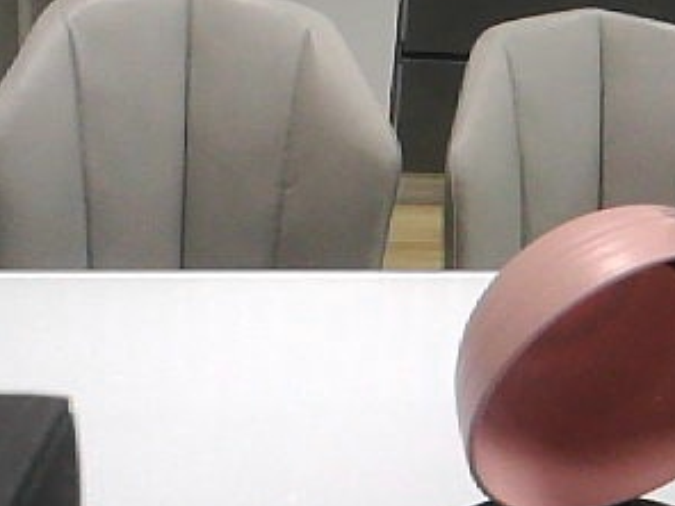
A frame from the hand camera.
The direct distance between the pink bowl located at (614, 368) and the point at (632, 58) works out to 106.3cm.
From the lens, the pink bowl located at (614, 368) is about 42.8cm away.
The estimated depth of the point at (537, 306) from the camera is 35.8cm.
